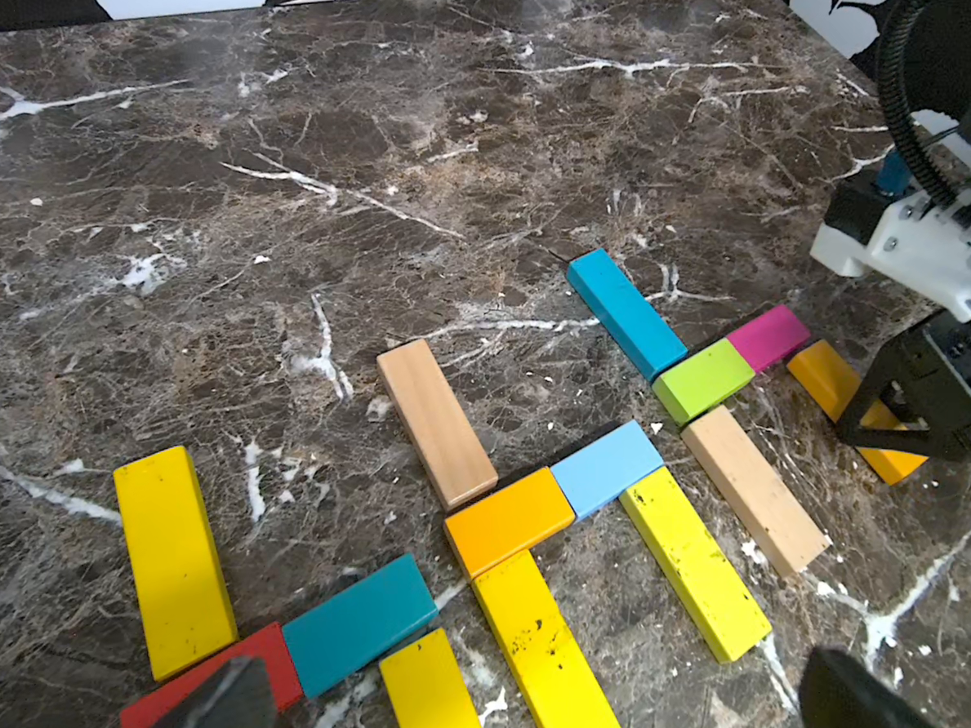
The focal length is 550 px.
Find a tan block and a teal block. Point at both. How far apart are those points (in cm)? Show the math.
Tan block: pixel (753, 490), depth ≈ 30.7 cm
Teal block: pixel (625, 310), depth ≈ 35.3 cm
Gap across the image ≈ 11.7 cm
Depth gap = 35.3 − 30.7 = 4.6 cm
Straight-line distance = √(gap across the image² + depth gap²) = √(11.7² + 4.6²) = 12.6 cm
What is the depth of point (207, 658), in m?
0.22
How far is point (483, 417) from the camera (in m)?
0.31
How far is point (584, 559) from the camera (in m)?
0.28
